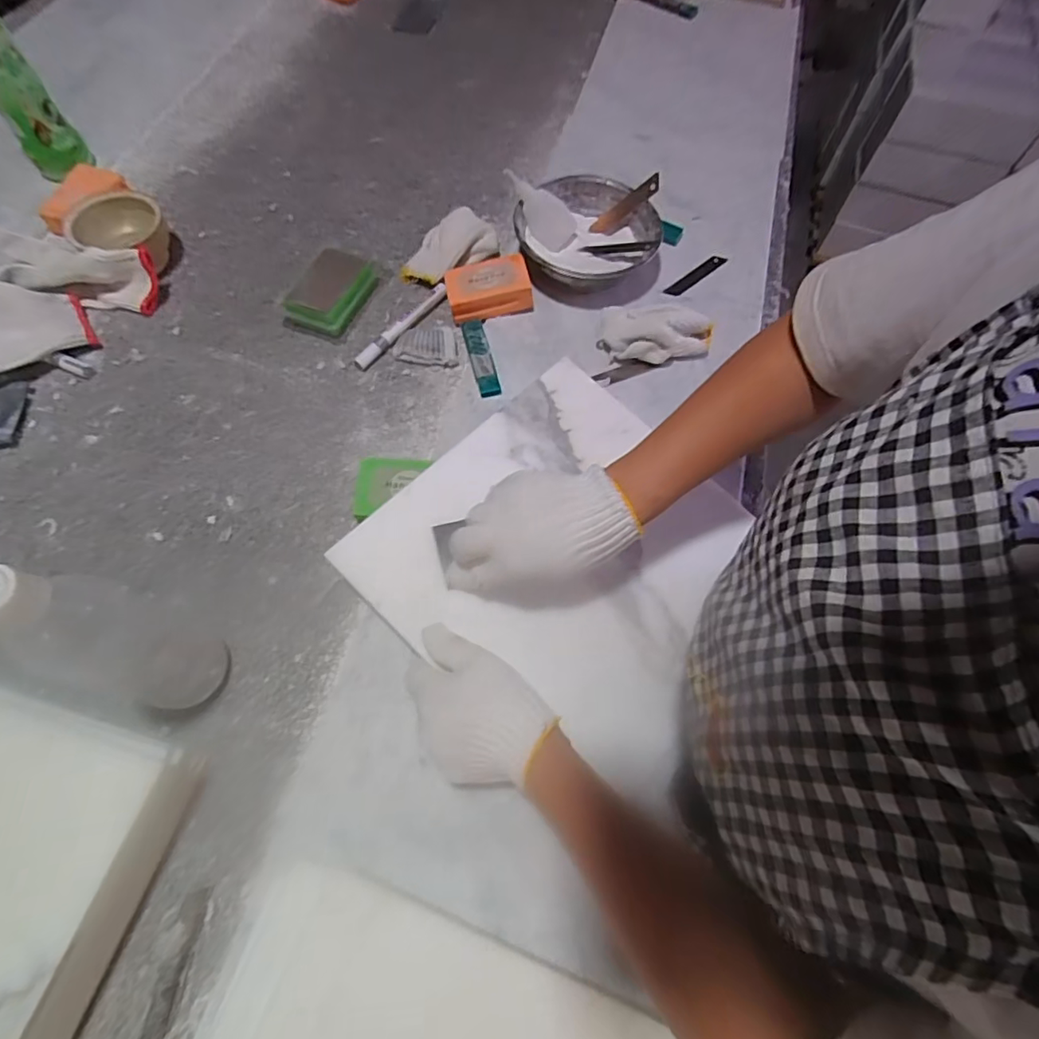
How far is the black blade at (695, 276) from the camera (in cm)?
66.5
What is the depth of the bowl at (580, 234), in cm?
64.6
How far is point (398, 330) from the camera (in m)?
0.603
